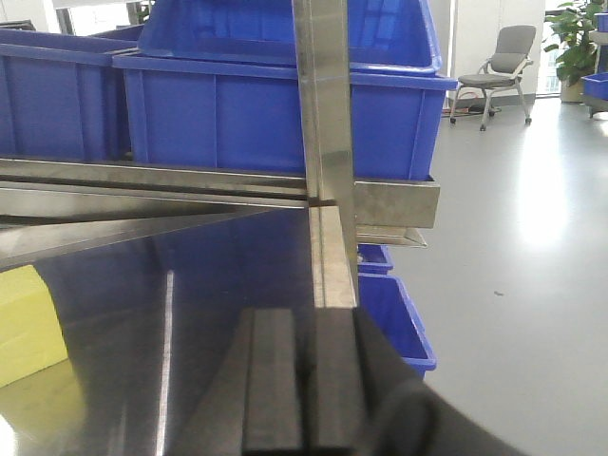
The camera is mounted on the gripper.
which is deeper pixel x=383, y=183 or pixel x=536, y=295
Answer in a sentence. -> Between pixel x=383, y=183 and pixel x=536, y=295, the one lying at greater depth is pixel x=536, y=295.
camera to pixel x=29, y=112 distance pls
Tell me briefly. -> Pixel x=29, y=112 is at a depth of 67.7 cm.
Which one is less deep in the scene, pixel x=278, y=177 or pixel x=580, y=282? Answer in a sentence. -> When pixel x=278, y=177 and pixel x=580, y=282 are compared by distance to the camera, the closer is pixel x=278, y=177.
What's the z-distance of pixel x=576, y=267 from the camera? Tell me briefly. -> The distance between the lens and pixel x=576, y=267 is 175.8 cm.
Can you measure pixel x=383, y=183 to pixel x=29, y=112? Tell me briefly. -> From pixel x=383, y=183 to pixel x=29, y=112 it is 51.3 cm.
